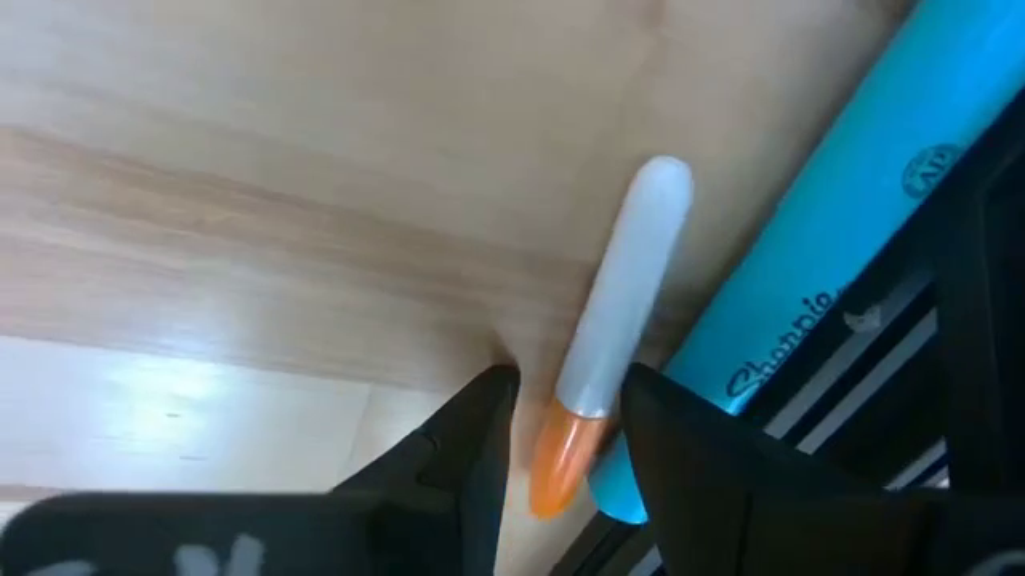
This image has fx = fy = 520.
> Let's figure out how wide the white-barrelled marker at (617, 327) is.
Edge to edge, the white-barrelled marker at (617, 327) spans 1.2 centimeters.
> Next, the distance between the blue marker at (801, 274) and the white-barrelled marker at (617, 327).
distance from the blue marker at (801, 274) to the white-barrelled marker at (617, 327) is roughly 3.1 centimeters
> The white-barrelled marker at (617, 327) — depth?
The estimated depth of the white-barrelled marker at (617, 327) from the camera is 9.4 centimeters.
